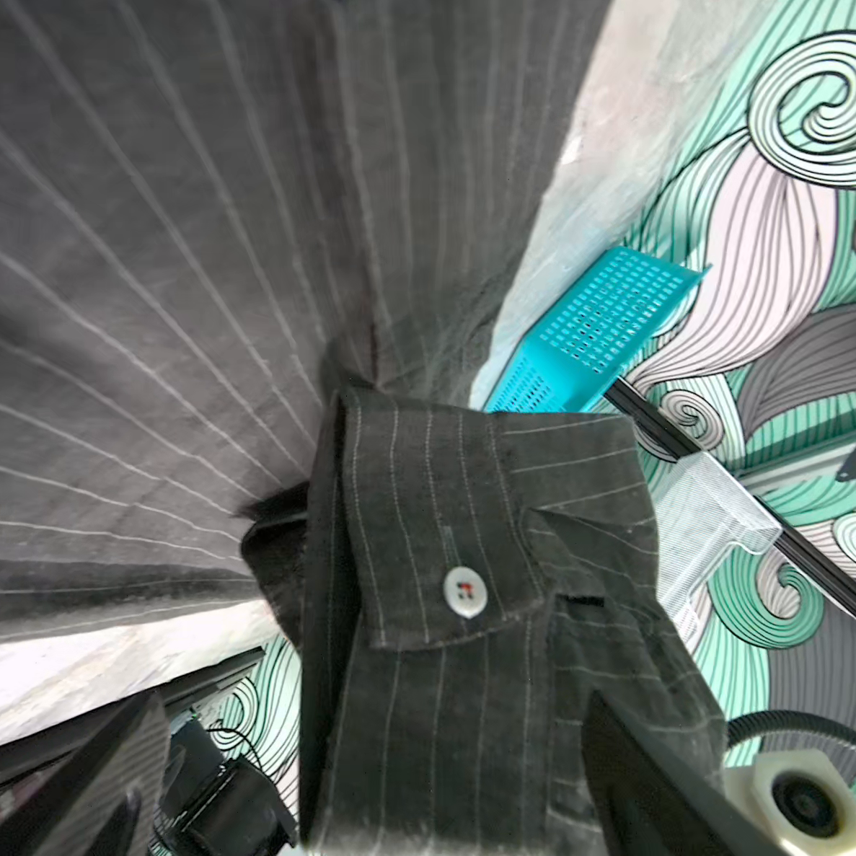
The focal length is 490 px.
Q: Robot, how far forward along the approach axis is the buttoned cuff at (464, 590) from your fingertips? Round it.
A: 4 centimetres
